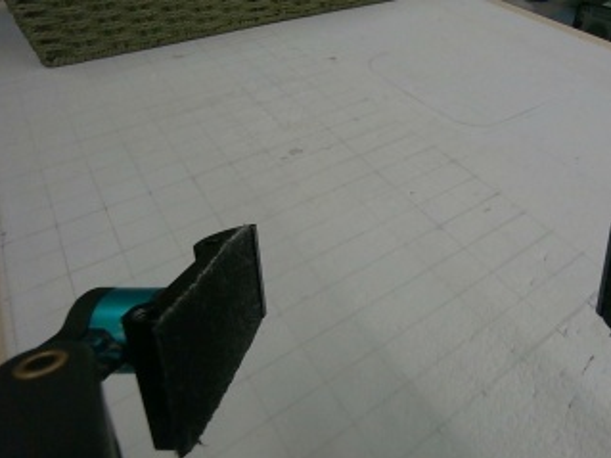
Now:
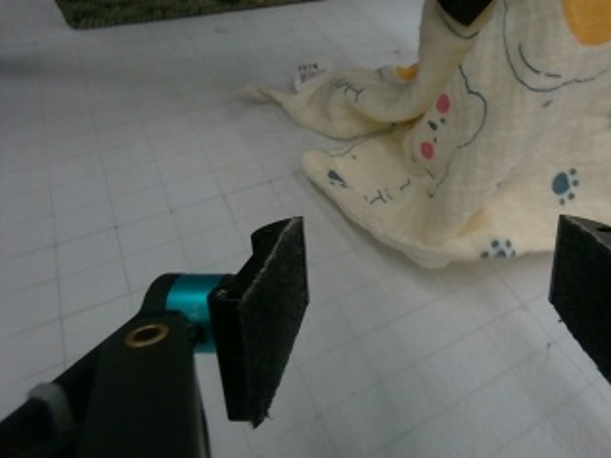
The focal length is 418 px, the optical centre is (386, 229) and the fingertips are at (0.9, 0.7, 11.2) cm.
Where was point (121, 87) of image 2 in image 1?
[96, 107]
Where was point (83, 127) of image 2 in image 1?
[67, 140]
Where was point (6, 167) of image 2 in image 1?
[5, 176]
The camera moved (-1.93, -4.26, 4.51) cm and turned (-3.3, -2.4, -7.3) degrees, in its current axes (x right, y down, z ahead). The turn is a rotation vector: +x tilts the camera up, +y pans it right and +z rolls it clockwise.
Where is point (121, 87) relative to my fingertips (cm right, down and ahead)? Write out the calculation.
Match in image 1: (96, 107)
Lens distortion: small
Corrected for the turn = (96, 107) rotated by (3.3, 2.4, 7.3) degrees = (135, 49)
Shift in y = 49 − 87 = -38 px
Pixels from centre = 49 − 229 = -180 px
Depth = (focal length × move down − pixels from centre × move ahead) / shift = (418 × (-4.26) − (-180) × 4.51) / (-38) = (-1780.68 − (-811.8)) / (-38) = -968.88 / (-38) = 25.5 cm
Right of the camera ≈ -16.3 cm
Down from the camera ≈ -8.8 cm
From the fingertips = (right, down, depth) − fingertips = (-16.3, -8.8, 25.5) − (0.9, 0.7, 11.2) = (-17.2, -9.5, 14.3) cm
Between the fingers? no
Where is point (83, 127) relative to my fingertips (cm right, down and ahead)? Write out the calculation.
Match in image 1: (67, 140)
Lens distortion: small
Corrected for the turn = (67, 140) rotated by (3.3, 2.4, 7.3) degrees = (104, 79)
Shift in y = 79 − 127 = -48 px
Pixels from centre = 79 − 229 = -150 px
Depth = (focal length × move down − pixels from centre × move ahead) / shift = (418 × (-4.26) − (-150) × 4.51) / (-48) = (-1780.68 − (-676.5)) / (-48) = -1104.18 / (-48) = 23.0 cm
Right of the camera ≈ -16.9 cm
Down from the camera ≈ -5.7 cm
From the fingertips = (right, down, depth) − fingertips = (-16.9, -5.7, 23.0) − (0.9, 0.7, 11.2) = (-17.8, -6.4, 11.8) cm
Between the fingers? no
